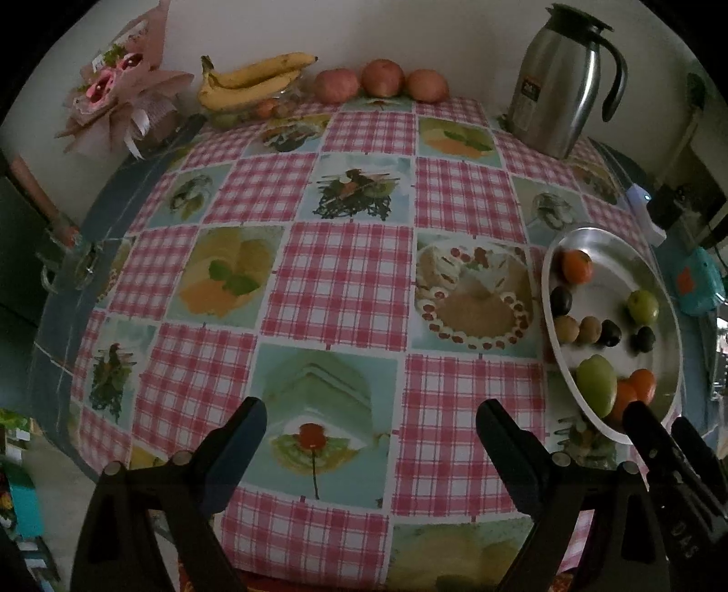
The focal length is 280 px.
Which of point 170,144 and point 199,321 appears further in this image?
point 170,144

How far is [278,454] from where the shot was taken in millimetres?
182

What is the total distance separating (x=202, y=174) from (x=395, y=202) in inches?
11.52

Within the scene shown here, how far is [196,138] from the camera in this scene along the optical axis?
371 mm

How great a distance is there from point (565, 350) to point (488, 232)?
140mm

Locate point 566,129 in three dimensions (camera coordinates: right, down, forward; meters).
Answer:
(0.300, -0.289, 0.267)

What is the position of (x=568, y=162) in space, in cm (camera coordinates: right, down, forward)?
(32.5, -25.6, 31.5)

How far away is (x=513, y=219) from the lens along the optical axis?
0.868 feet

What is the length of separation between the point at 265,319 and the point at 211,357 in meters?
0.06

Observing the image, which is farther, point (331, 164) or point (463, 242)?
point (331, 164)

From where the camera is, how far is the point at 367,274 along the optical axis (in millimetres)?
244

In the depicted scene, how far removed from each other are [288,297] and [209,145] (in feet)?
1.17

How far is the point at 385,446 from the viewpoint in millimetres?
186

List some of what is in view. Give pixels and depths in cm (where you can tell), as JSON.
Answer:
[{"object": "plain pale wall", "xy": [409, 32]}, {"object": "pink checked cloth", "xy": [345, 273], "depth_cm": 24.5}]

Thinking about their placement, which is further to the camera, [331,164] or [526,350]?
[331,164]

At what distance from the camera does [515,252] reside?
0.25 meters

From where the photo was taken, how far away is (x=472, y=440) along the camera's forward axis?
0.18m

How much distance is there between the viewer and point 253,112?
355 mm
